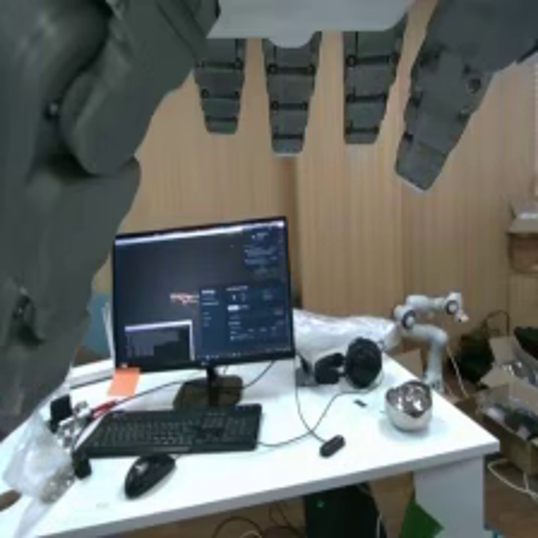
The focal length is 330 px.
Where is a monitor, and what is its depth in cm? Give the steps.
Location: (210, 299)
Edge pixels: (115, 307), (290, 297)
Span in the image = √((290 − 115)² + (307 − 297)²) = 175 px
True span ≈ 53.4 cm
Depth = focal length × true span / span in the image = 330 × 53.4 / 175 = 100.7 cm
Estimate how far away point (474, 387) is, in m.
2.629
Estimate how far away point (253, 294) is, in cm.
100.3
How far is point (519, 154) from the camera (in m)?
3.014
